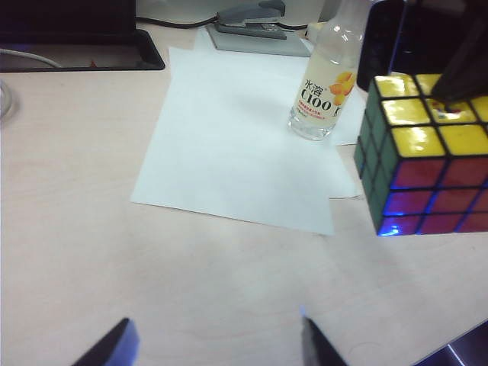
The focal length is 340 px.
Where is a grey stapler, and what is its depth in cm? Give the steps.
Position in the image: (253, 20)
Endpoints: (217, 19), (278, 19)
Size in pixels = 278 - 217 = 61 px
Real size ≈ 11.3 cm
Distance from the camera = focal length · real size / size in pixels = 340 · 11.3 / 61 = 63.0 cm
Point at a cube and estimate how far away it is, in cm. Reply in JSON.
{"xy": [421, 154], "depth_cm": 14.0}
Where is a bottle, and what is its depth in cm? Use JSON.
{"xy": [329, 78], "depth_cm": 40.5}
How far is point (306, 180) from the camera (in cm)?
41.5
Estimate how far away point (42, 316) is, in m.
0.250
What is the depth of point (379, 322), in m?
0.311
